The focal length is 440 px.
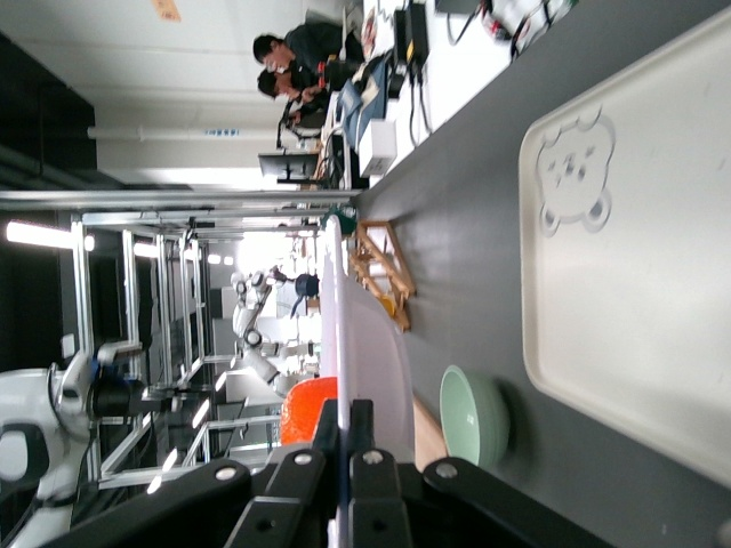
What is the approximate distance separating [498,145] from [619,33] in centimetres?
21.2

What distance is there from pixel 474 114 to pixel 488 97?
0.047 m

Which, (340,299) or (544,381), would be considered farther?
(544,381)

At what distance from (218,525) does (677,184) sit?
0.328 meters

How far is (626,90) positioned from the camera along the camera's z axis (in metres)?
0.334

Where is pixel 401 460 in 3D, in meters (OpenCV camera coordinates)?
(0.011, 0.064, 0.153)

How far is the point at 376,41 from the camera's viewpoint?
1268 mm

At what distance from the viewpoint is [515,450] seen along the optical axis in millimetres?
526

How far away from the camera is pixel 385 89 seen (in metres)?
1.145

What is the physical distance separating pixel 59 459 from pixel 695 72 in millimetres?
970

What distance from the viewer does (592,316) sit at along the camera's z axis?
0.378m

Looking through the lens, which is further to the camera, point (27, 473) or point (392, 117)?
point (392, 117)

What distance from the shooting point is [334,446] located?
13.0 centimetres

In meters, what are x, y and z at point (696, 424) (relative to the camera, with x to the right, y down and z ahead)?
(0.211, 0.096, 0.282)

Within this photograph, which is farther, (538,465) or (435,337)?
(435,337)

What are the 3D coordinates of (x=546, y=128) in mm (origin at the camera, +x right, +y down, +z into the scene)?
(177, -147, 439)

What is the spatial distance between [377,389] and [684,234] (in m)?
0.243

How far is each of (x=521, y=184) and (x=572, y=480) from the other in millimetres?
301

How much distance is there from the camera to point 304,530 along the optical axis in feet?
0.307

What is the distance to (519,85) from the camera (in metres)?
0.497

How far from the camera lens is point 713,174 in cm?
26.8

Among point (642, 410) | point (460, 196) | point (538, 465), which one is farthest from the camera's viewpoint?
point (460, 196)

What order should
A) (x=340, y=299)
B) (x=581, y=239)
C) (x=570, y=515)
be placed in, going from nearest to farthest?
(x=340, y=299) → (x=581, y=239) → (x=570, y=515)
